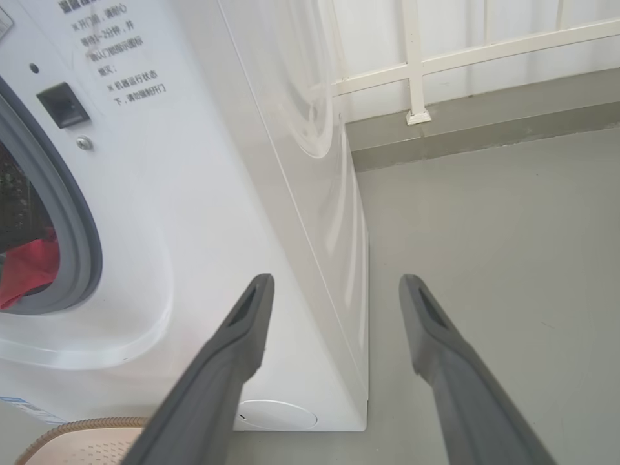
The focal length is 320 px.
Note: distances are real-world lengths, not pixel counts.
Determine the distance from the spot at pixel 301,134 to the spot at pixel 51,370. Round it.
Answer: 38 centimetres
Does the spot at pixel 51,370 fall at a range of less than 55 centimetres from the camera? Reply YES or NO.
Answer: YES
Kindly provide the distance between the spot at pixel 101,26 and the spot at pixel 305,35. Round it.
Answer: 26 centimetres
